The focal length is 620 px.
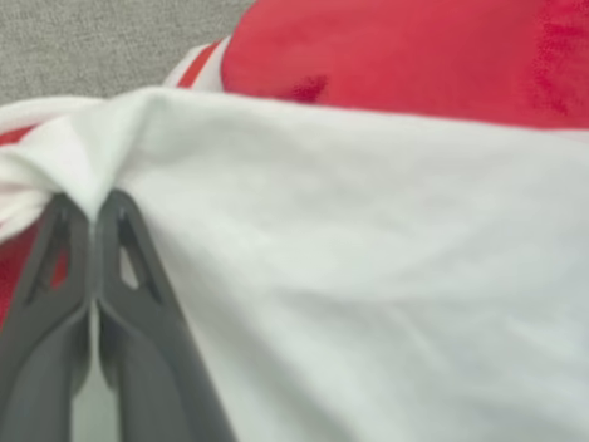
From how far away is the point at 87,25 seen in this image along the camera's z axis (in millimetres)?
168

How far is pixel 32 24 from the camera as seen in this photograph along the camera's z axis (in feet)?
0.54

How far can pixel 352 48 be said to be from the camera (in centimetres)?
12.7

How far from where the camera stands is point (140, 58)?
0.16 metres

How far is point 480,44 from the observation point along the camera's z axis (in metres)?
0.14

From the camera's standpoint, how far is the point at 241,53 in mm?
131

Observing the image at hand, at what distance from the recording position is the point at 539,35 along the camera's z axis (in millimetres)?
146

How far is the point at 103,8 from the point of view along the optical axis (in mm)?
173

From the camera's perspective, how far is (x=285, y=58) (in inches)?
5.02
